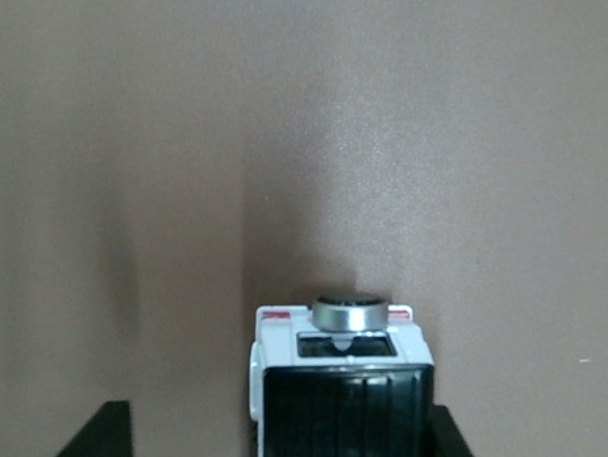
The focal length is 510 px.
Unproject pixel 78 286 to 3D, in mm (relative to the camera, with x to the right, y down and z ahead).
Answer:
(-74, 19, 168)

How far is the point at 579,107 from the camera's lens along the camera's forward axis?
6.93 inches

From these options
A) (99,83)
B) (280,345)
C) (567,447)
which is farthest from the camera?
(567,447)

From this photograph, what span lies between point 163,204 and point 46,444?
0.297 ft

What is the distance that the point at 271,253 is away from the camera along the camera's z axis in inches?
6.77

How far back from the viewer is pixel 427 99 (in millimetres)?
172

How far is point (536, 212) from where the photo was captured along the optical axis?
0.178 metres

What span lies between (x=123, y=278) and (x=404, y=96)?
0.367ft

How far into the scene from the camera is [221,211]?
0.558 ft

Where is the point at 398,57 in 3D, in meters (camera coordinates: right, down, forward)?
(0.032, -0.057, 0.170)

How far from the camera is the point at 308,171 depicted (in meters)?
0.171

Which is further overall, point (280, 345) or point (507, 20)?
point (507, 20)

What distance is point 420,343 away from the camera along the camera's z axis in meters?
0.142

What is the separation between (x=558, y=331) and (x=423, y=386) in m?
0.079

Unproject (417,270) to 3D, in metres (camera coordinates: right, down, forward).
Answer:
(0.040, 0.015, 0.176)

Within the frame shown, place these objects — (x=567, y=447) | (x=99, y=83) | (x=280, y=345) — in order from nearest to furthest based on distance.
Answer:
(x=280, y=345), (x=99, y=83), (x=567, y=447)

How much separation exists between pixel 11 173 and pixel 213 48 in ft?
0.251

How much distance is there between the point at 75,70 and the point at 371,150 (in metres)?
0.099

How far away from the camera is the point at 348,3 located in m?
0.168

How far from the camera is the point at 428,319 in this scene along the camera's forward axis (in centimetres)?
17.8

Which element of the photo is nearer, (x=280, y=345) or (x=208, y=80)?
(x=280, y=345)

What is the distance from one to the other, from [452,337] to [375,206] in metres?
0.054

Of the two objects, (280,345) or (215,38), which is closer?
(280,345)
